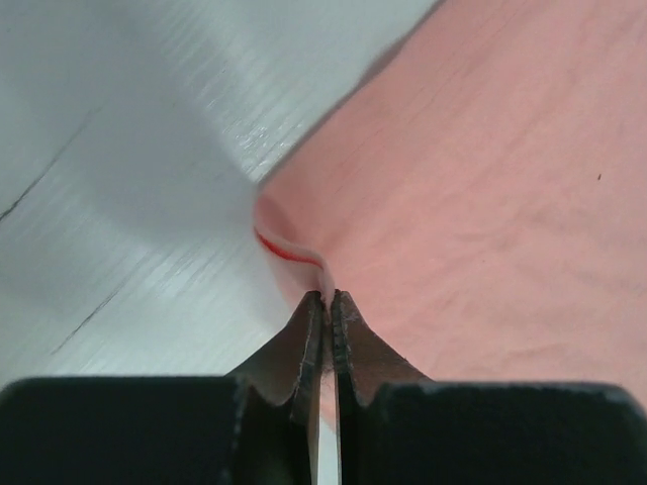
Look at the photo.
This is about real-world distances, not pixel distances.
the spot at pixel (353, 345) → the spot at pixel (62, 220) length - 103 millimeters
the spot at pixel (519, 21) to the spot at pixel (353, 345) depth separation - 76 millimeters
estimated depth of the spot at pixel (297, 152) - 159 millimeters
real distance the spot at pixel (297, 152) to the spot at pixel (519, 21) - 103 millimeters
depth order the spot at pixel (389, 46) vs the spot at pixel (473, 265) - farther - the spot at pixel (473, 265)
far object the spot at pixel (426, 170) vs the spot at pixel (62, 220) - the spot at pixel (426, 170)
